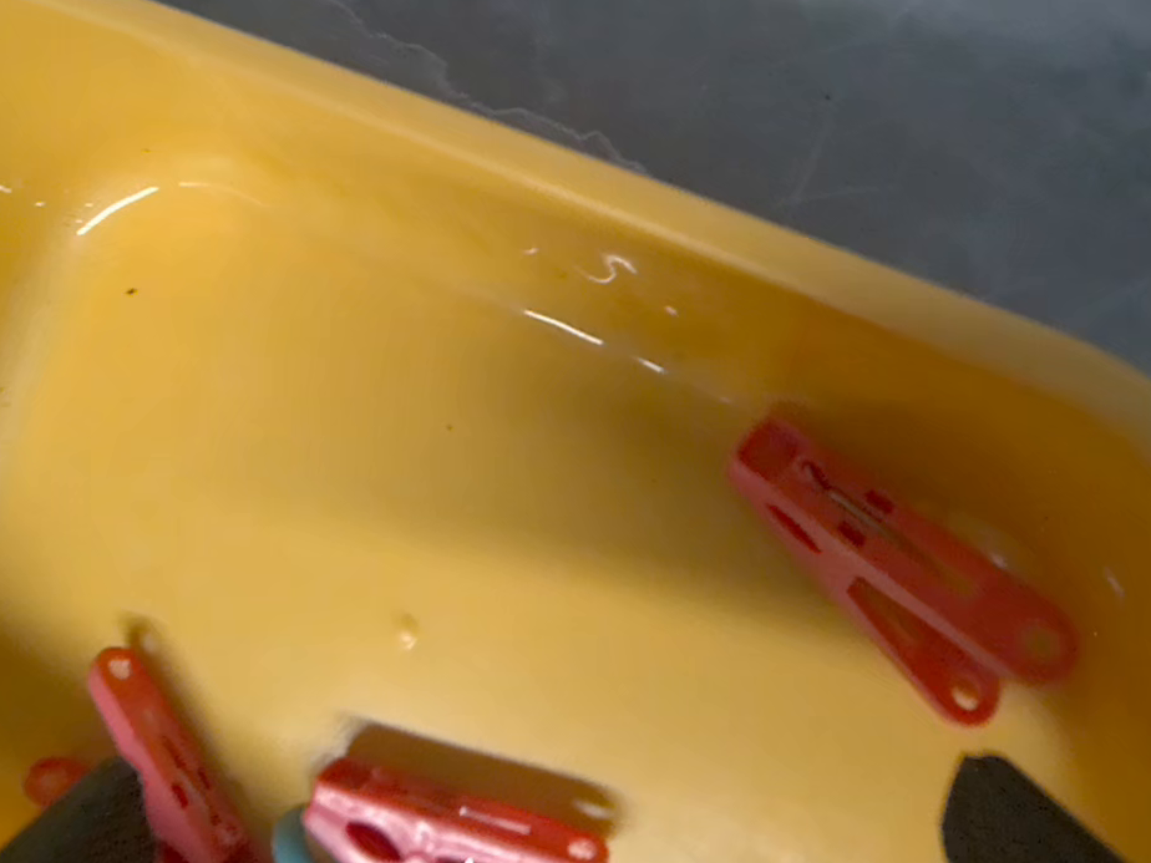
Query: Which horizontal direction must the red clothespin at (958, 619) itself travel to be centred in the picture?
Result: Left.
Query: Is the red clothespin narrow enough to fit in a gripper that opens to 35 mm? Write 1 for yes and 0 for no.
Result: 1
